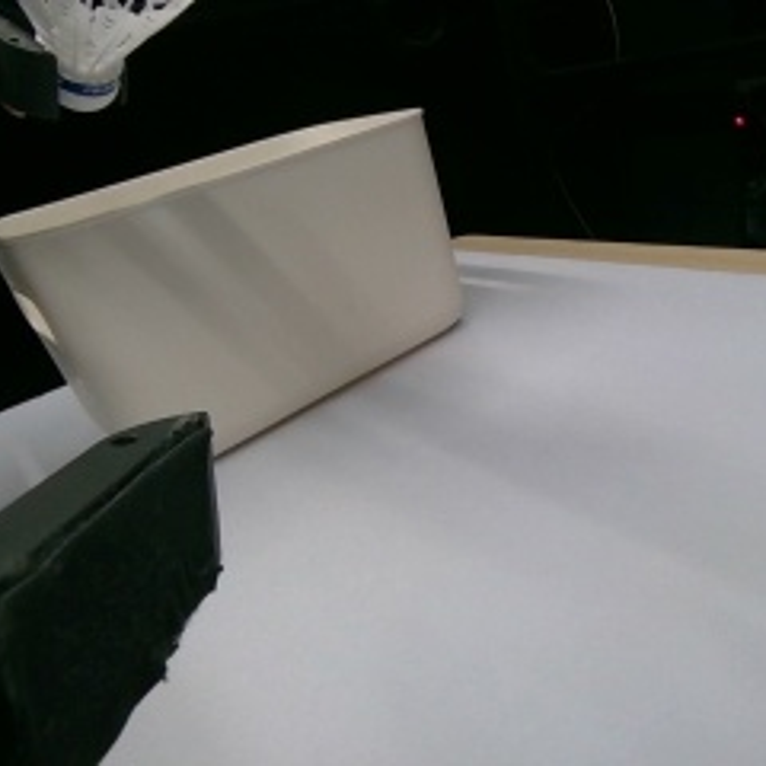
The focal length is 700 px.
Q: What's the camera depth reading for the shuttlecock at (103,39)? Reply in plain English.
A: Looks like 0.225m.
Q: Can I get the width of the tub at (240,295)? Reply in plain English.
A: It measures about 0.244m.
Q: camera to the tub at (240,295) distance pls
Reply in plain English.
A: Depth: 0.389m.
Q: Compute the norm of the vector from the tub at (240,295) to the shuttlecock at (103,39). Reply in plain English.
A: It's about 0.176m.
